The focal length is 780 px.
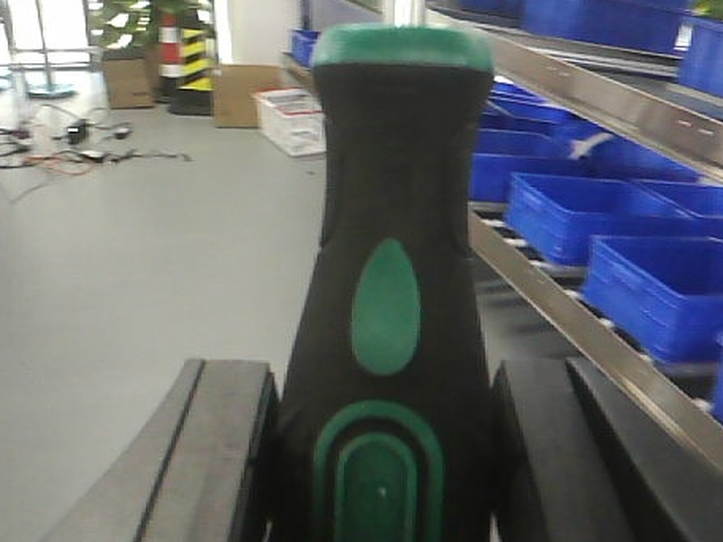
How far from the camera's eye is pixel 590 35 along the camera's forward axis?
238.8 centimetres

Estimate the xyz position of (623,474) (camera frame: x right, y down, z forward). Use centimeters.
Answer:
(2.8, 2.2, 8.7)

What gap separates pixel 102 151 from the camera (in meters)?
3.87

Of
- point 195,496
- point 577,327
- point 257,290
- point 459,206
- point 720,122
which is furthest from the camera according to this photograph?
point 257,290

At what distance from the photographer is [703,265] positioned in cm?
199.5

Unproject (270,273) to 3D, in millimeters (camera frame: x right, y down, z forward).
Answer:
(-317, 7, 2751)

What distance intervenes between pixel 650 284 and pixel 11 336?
1.77 metres

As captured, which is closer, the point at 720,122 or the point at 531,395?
the point at 531,395

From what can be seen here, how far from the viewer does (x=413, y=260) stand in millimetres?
104

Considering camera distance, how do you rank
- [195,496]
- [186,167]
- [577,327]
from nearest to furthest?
[195,496], [577,327], [186,167]

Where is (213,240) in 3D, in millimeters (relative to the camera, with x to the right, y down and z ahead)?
(-556, -118, 2971)

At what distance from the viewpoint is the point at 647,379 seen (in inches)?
64.31

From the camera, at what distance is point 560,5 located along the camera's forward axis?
240.4 cm

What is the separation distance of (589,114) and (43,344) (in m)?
1.64

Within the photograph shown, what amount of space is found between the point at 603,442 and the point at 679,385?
160.6cm

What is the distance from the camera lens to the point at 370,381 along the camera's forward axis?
0.10 meters

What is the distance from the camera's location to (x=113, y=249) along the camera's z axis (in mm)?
2878

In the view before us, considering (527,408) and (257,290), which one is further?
(257,290)

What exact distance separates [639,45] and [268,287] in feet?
4.75

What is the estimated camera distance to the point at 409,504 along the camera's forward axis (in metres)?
0.10

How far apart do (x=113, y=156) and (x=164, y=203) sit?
2.199ft

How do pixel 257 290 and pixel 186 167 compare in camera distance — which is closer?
pixel 257 290

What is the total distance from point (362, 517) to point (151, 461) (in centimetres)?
2.7
